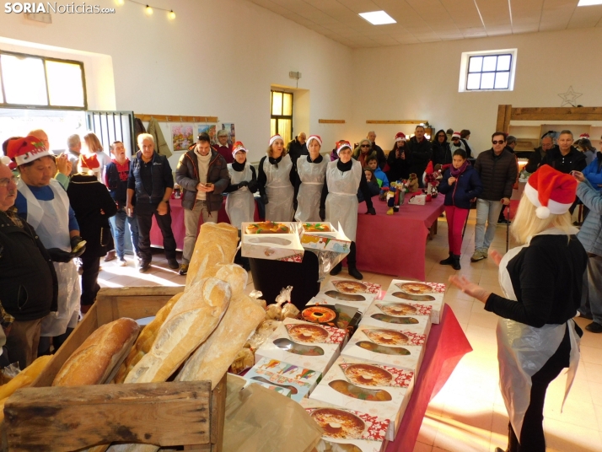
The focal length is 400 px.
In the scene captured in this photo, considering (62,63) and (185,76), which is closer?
(62,63)

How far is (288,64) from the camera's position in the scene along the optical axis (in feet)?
28.1

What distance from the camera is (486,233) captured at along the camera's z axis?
5180mm

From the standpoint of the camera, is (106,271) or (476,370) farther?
(106,271)

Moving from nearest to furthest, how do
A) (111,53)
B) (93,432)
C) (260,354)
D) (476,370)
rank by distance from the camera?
(93,432) → (260,354) → (476,370) → (111,53)

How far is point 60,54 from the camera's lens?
483 centimetres

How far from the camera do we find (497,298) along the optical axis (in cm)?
164

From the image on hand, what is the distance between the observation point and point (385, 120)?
11.5 metres

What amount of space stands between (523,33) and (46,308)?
10980mm

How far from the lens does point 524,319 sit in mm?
1575

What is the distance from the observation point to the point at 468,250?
230 inches

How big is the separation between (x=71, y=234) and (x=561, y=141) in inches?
222

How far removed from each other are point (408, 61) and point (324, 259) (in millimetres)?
10180

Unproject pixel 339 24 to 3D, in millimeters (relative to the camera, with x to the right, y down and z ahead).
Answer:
(837, -4407, 8766)

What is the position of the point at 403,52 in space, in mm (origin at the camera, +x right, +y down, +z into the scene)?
(2792, -4722, 10945)

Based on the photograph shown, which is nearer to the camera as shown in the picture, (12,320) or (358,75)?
(12,320)

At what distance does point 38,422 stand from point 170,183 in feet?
13.3

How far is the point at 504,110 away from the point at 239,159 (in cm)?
724

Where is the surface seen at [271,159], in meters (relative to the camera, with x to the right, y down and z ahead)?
(-0.34, -0.76, 4.64)

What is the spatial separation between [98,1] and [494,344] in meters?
5.61

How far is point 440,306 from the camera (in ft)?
5.76

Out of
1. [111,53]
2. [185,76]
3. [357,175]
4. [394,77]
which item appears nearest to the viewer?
[357,175]

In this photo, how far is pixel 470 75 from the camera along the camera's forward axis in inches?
412
